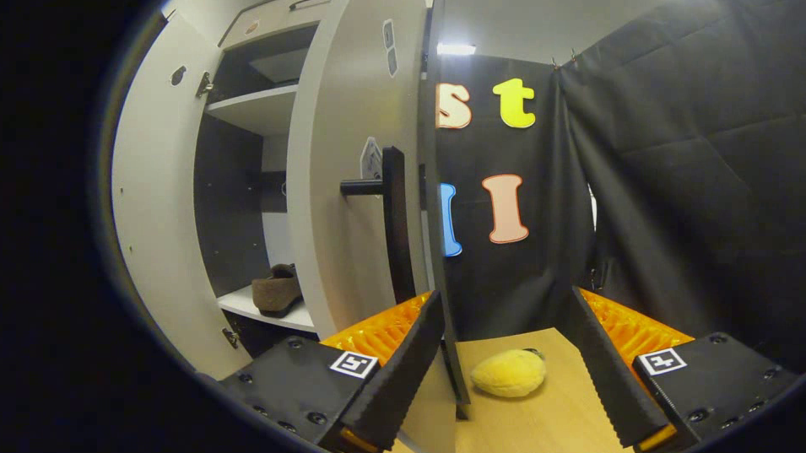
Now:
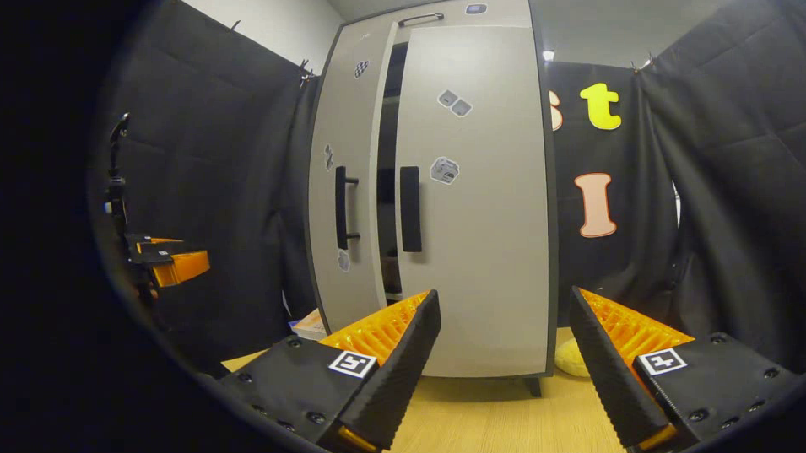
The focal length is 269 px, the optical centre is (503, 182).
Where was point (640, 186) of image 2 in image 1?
[553, 189]
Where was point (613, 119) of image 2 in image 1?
[526, 117]
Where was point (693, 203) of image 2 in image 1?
[610, 207]
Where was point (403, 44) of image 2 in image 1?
[295, 27]
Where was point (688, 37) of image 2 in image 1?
[619, 34]
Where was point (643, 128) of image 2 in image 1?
[559, 127]
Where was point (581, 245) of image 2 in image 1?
[488, 251]
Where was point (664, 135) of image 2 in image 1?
[581, 135]
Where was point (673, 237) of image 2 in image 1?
[591, 242]
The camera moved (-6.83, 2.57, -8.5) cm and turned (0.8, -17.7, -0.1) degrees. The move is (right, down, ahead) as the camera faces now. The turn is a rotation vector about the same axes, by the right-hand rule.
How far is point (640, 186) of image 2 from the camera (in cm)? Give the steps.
Same point in image 1: (553, 189)
Lens distortion: too large to triangulate
Estimated depth ≈ 114.9 cm
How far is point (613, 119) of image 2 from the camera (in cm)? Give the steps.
Same point in image 1: (526, 117)
Lens distortion: too large to triangulate
Estimated depth ≈ 122.6 cm
